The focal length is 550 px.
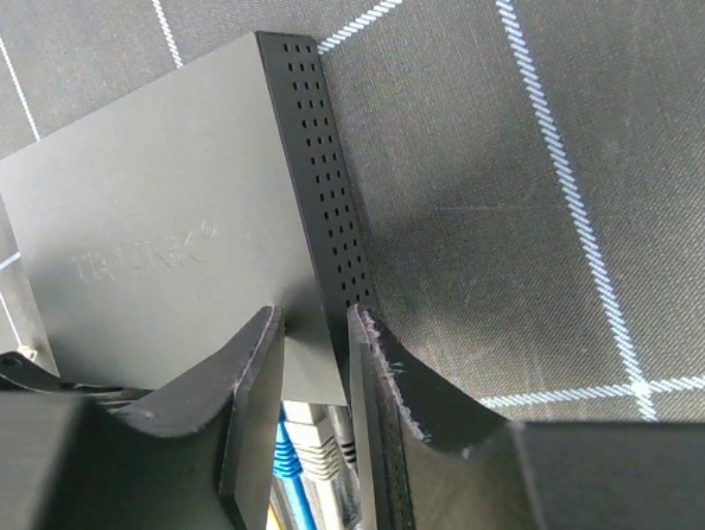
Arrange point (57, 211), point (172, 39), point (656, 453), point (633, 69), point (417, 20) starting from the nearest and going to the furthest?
point (656, 453) → point (633, 69) → point (417, 20) → point (172, 39) → point (57, 211)

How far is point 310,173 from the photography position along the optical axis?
0.144m

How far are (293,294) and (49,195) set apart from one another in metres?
0.119

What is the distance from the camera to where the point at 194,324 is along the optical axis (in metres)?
0.176

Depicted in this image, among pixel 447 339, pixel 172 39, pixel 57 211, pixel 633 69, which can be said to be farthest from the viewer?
pixel 57 211

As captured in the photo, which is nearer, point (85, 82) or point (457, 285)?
point (457, 285)

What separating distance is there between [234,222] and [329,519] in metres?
0.110

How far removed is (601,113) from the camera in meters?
0.119

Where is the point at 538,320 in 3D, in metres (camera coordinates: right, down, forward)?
(0.046, 0.014, 0.139)

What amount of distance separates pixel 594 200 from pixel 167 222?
0.395 ft

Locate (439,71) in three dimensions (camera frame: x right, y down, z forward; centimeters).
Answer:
(2.1, -4.8, 13.5)

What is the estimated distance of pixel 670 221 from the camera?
11.7 cm

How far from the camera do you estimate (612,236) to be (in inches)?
4.89

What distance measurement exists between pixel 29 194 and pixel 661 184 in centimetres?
21.5

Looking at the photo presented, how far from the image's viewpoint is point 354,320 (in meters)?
0.136

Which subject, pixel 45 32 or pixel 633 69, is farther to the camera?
pixel 45 32

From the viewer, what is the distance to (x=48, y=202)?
0.668 feet

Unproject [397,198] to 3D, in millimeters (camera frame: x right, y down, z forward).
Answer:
(12, -18, 151)

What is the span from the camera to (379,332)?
0.122 m

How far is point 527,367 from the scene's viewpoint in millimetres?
144

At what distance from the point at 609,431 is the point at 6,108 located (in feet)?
0.965

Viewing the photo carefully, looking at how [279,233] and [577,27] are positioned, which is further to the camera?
[279,233]
